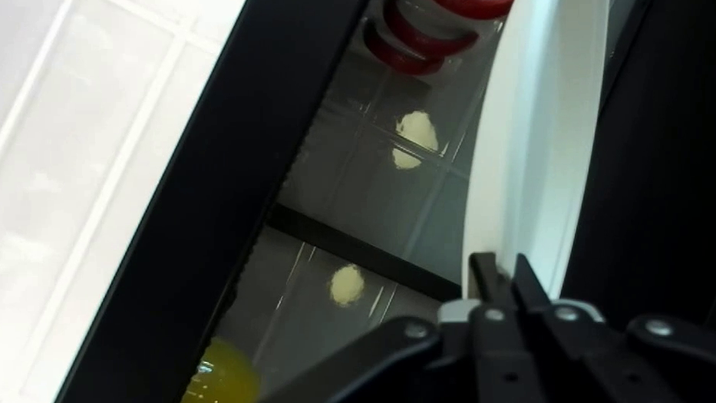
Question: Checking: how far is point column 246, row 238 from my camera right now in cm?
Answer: 27.6 cm

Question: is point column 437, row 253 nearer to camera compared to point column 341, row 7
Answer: No

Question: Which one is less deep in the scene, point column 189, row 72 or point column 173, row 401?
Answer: Point column 173, row 401

